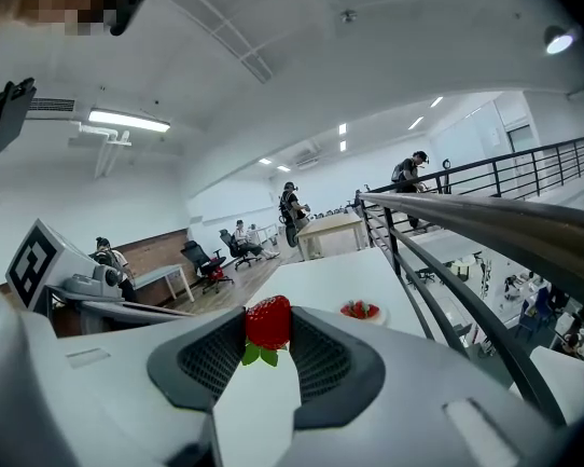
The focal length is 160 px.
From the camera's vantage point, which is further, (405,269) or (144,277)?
(144,277)

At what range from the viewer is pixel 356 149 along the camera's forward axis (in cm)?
561.8

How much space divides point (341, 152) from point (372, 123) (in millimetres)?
1584

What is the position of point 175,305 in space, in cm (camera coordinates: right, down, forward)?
(-224.4, 144.8, 255.4)

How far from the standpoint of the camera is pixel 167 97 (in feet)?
5.31

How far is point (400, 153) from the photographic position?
5.33 m

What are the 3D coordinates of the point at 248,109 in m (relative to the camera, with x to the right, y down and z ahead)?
(-0.740, -2.269, 2.455)

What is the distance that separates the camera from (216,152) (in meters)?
2.88

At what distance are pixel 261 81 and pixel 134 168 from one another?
10.117 ft

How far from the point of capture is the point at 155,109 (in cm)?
168.0

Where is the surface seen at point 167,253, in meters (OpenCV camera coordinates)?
(-2.731, 0.476, 2.974)

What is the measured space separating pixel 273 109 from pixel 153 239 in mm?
3501

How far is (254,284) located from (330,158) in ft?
17.51

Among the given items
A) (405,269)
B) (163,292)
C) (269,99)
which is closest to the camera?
(405,269)

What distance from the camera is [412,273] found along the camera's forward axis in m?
0.76

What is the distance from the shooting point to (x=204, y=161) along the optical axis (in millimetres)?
3014

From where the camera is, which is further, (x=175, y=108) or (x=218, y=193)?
(x=218, y=193)

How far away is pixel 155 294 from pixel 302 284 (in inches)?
137.39

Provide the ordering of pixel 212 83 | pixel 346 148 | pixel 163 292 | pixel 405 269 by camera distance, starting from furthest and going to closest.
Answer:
1. pixel 346 148
2. pixel 163 292
3. pixel 212 83
4. pixel 405 269

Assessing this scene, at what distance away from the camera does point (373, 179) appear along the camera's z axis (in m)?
5.74

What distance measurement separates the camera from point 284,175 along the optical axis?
20.759ft

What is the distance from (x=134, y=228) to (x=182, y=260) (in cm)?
133.0
